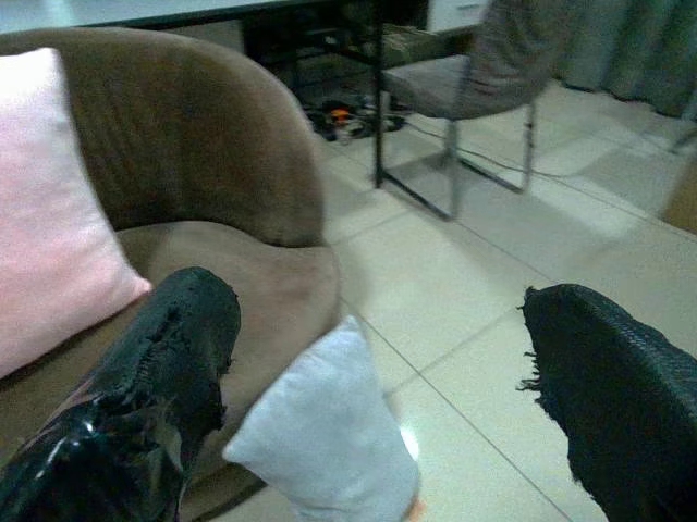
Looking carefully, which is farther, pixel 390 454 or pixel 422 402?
pixel 422 402

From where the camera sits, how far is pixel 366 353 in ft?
2.26

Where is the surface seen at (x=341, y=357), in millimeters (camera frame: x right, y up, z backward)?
(-10, -144, -633)

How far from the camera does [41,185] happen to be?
0.58 m

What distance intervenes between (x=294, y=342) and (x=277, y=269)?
6.28 inches

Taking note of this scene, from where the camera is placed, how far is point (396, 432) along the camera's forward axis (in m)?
0.76

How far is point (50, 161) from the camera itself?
591mm

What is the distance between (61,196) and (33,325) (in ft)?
0.59

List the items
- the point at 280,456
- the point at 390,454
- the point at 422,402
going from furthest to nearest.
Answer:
the point at 422,402, the point at 390,454, the point at 280,456

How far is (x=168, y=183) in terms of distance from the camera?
88.3 centimetres

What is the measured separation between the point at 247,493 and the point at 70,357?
1.334 ft

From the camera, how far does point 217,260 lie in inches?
31.48

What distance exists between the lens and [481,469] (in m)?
0.87

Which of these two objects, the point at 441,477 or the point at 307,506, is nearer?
the point at 307,506

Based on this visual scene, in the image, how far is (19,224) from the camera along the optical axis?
56.2 cm

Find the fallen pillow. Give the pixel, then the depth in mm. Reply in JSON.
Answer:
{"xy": [327, 436], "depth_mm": 596}

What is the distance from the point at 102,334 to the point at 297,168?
15.91 inches

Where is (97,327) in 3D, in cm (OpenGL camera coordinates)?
(-38.1, -10.8, -67.4)
